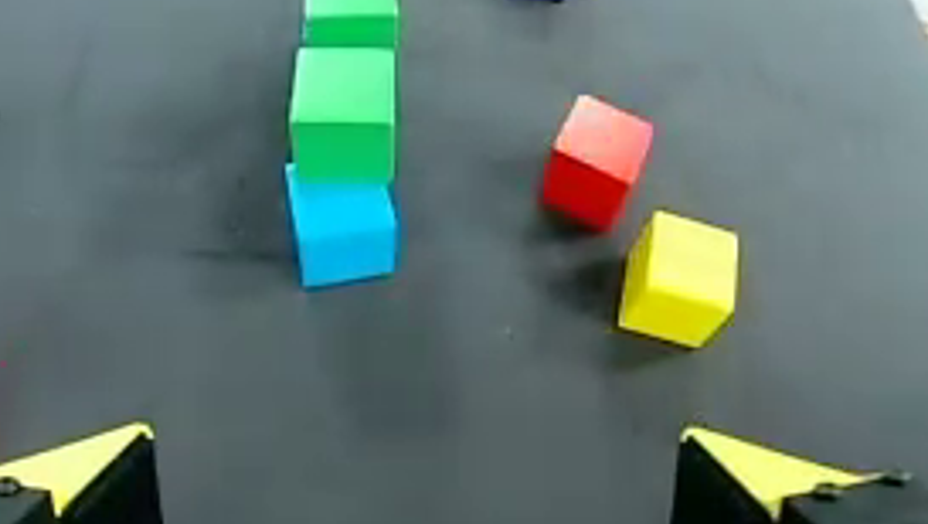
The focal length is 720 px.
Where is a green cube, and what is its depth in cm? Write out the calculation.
Pixel: (338, 86)
Edge pixels: (343, 49), (343, 182)
Apparent span = 182 − 49 = 133 px
Physical span ≈ 4.0 cm
Depth = focal length × physical span ÷ apparent span = 720 × 4.0 ÷ 133 = 21.7 cm
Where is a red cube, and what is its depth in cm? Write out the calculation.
Pixel: (603, 144)
Edge pixels: (570, 215), (619, 110)
Apparent span = √((619 − 570)² + (215 − 110)²) = 116 px
Physical span ≈ 4.1 cm
Depth = focal length × physical span ÷ apparent span = 720 × 4.1 ÷ 116 = 25.4 cm
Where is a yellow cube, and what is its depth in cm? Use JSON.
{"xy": [678, 284], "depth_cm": 20.9}
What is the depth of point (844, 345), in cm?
23.0
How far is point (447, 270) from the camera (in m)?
0.241
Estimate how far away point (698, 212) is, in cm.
26.3
